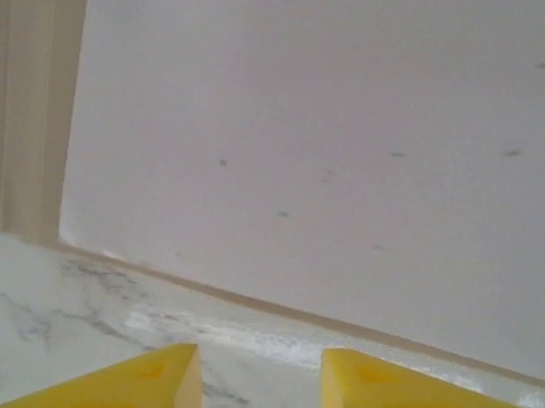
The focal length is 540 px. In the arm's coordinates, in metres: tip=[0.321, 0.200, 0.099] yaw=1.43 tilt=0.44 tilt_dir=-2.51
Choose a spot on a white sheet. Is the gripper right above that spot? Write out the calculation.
White sheet: at (395, 79)
Where the gripper would land: (346, 247)
Error right in the picture ≈ 0.014 m
Error up in the picture ≈ 0.053 m
Picture right, in the arm's axes = (cos(yaw), sin(yaw)) = (cos(1.43), sin(1.43)) = (0.140, 0.990)
Picture up, in the arm's axes = (-sin(yaw), cos(yaw)) = (-0.990, 0.140)
Move = error right × picture right + error up × picture up = 0.014 × (0.140, 0.990) + 0.053 × (-0.990, 0.140) = (-0.051, 0.021) m
New position = tip + move = (0.321, 0.200) + (-0.051, 0.021) = (0.270, 0.221) m
Length of the move = √((-0.051)² + 0.021²) = 0.055 m
Lined up (within 0.02 m)? 0.055 ≥ 0.02, so no
